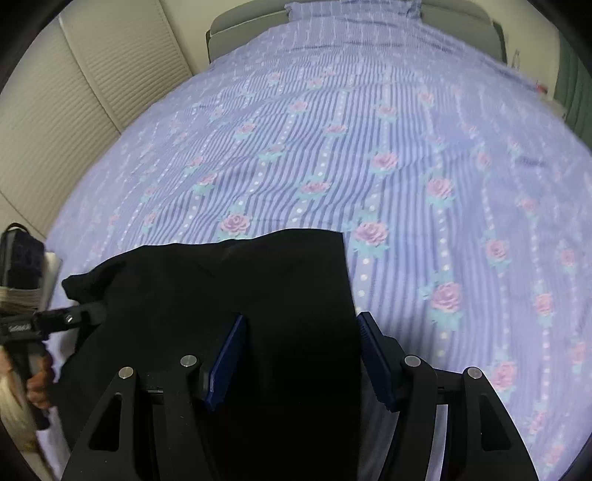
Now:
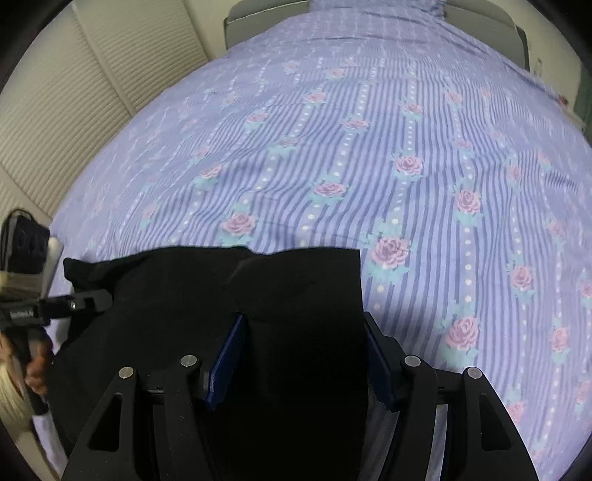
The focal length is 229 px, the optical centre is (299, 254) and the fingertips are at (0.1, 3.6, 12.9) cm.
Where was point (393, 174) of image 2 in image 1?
[370, 170]
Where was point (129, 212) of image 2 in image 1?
[130, 222]
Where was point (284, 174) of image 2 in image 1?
[273, 177]
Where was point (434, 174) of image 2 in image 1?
[406, 166]
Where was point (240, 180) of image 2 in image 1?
[234, 185]
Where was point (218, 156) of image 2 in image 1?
[212, 165]
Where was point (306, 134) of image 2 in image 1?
[291, 140]
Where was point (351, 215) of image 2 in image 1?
[334, 206]
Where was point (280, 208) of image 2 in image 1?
[272, 207]
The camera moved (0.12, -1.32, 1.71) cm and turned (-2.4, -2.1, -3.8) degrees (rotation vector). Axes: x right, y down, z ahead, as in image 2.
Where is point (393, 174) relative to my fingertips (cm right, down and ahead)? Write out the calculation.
In image 1: (370, 170)
Lens distortion: too large to triangulate
Depth ≈ 13.5 cm
Right of the camera ≈ 6.2 cm
Down from the camera ≈ -5.3 cm
Offset = (right, down, depth) - fingertips = (6.2, -5.3, 13.5) - (0.1, 3.6, 12.9) = (6.1, -8.9, 0.6) cm
Between the fingers? no
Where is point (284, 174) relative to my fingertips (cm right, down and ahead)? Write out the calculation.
In image 1: (273, 177)
Lens distortion: small
Corrected for the turn = (273, 177) rotated by (2.4, 2.1, 3.8) degrees = (287, 165)
Disparity in y = 165 - 174 = -9 px, too small to triangulate
Depth ≈ 15.3 cm
Right of the camera ≈ -1.0 cm
Down from the camera ≈ -5.7 cm
Offset = (right, down, depth) - fingertips = (-1.0, -5.7, 15.3) - (0.1, 3.6, 12.9) = (-1.1, -9.3, 2.4) cm
Between the fingers? no
